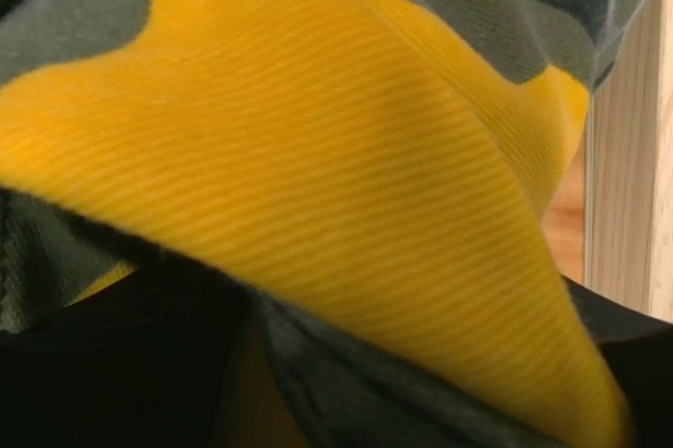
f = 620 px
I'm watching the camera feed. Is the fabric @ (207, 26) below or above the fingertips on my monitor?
The fabric @ (207, 26) appears above the fingertips in the image.
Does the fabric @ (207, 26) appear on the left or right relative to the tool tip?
Left, that's it.
